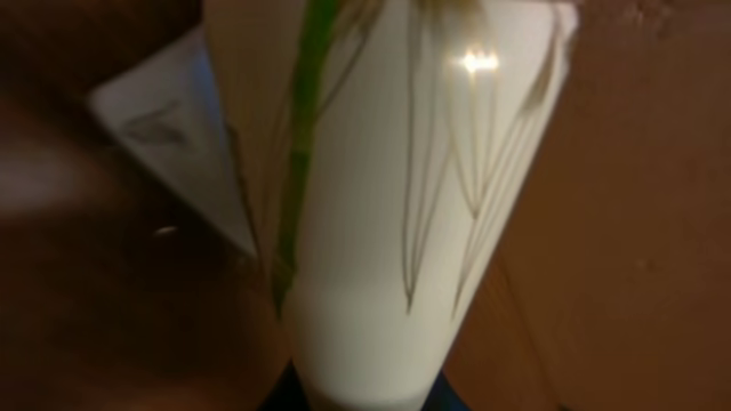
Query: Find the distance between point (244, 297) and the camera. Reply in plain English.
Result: Estimated at 17.1 centimeters.
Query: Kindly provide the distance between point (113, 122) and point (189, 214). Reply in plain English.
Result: roughly 4.2 centimeters
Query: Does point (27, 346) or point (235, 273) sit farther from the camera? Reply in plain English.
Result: Point (235, 273), by depth.
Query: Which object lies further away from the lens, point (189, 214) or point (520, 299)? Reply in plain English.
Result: I think point (520, 299).
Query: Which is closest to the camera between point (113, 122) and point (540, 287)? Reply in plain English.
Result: Going with point (113, 122).
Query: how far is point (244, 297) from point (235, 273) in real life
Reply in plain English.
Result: Estimated: 1.3 centimeters.
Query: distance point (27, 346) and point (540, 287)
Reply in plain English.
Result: approx 38.1 centimeters
